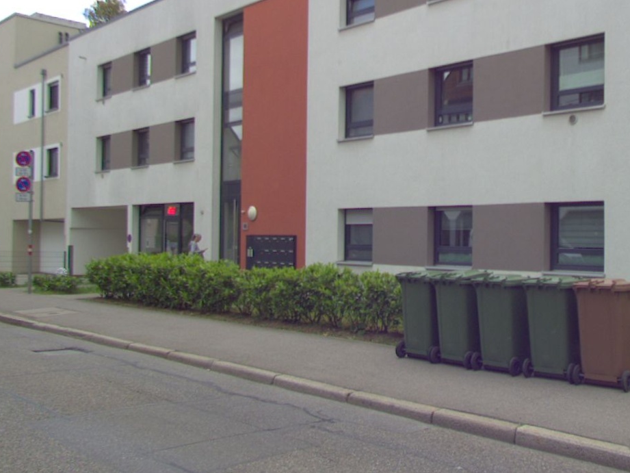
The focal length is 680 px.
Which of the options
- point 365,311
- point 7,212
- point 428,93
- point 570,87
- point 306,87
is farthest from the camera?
point 7,212

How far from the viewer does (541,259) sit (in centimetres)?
1276

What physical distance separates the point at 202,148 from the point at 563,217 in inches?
511

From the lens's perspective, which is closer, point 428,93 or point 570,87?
point 570,87

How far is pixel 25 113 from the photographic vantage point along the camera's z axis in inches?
1379

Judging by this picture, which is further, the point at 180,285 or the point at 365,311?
the point at 180,285

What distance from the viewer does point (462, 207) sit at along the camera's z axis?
14.2 m

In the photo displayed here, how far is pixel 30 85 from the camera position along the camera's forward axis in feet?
113

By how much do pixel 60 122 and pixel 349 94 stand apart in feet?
60.3

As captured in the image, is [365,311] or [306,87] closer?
[365,311]

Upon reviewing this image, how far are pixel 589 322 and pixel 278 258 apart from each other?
13.3 m

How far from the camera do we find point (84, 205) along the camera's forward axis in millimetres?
29300

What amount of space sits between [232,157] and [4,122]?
19.7 metres

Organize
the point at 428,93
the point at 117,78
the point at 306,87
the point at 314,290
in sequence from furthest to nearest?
the point at 117,78 > the point at 306,87 > the point at 428,93 > the point at 314,290

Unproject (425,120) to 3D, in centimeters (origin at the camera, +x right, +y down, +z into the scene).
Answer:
(248, -254, 1514)

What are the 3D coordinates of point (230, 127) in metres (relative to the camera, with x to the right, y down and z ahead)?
(-2.50, -3.26, 21.72)

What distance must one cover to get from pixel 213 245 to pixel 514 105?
1165 cm

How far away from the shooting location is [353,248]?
17.3 meters

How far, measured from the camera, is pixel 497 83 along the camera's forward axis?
44.5ft

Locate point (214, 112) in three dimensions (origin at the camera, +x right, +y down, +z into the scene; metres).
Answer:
(-3.05, -3.77, 22.07)

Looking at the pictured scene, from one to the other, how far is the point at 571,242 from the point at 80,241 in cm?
2319

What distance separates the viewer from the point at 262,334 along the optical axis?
1133cm

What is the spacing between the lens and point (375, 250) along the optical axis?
16316 mm
